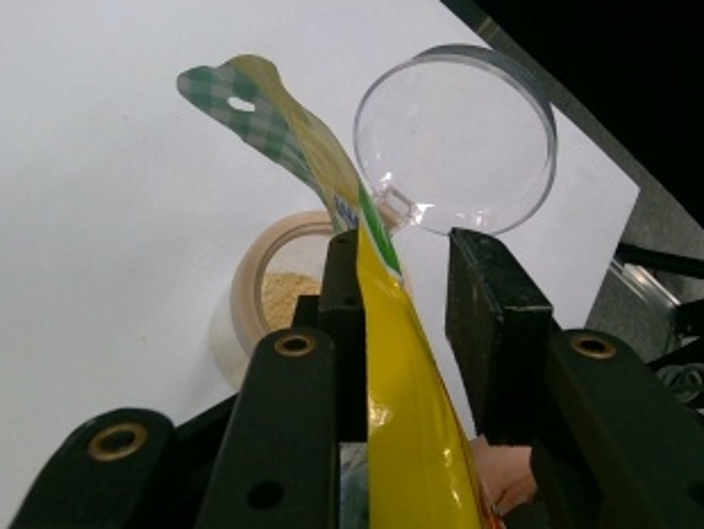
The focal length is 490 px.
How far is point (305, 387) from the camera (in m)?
0.07
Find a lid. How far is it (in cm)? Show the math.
Position in the image: (457, 137)
Opposite edges: (353, 139), (555, 139)
Span in pixels = 555 − 353 = 202 px
Actual span ≈ 7.7 cm
Depth = focal length × actual span ÷ span in pixels = 490 × 7.7 ÷ 202 = 18.7 cm
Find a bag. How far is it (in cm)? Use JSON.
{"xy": [394, 366], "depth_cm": 7.8}
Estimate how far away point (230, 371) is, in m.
0.27
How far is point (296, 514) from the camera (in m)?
0.05
